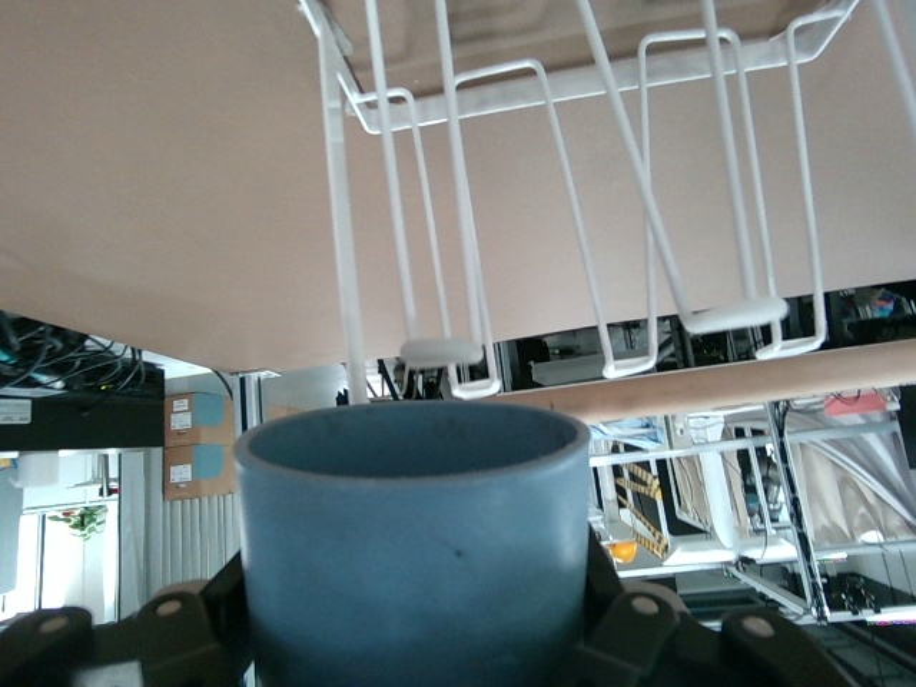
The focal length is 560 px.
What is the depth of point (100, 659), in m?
0.10
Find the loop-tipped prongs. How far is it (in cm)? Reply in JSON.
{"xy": [445, 351], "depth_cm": 30.4}
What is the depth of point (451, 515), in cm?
8.8
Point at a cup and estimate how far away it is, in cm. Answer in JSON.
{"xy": [415, 544], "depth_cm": 8.7}
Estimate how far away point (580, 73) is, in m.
0.28
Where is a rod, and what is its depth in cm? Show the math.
Position in the image: (744, 385)
Edge pixels: (700, 368), (705, 409)
Apparent size = sqrt((705 - 700)**2 + (409 - 368)**2) = 41 px
Physical size ~ 1.3 cm
Distance from the camera = focal length * physical size / apparent size = 560 * 1.3 / 41 = 17.8 cm
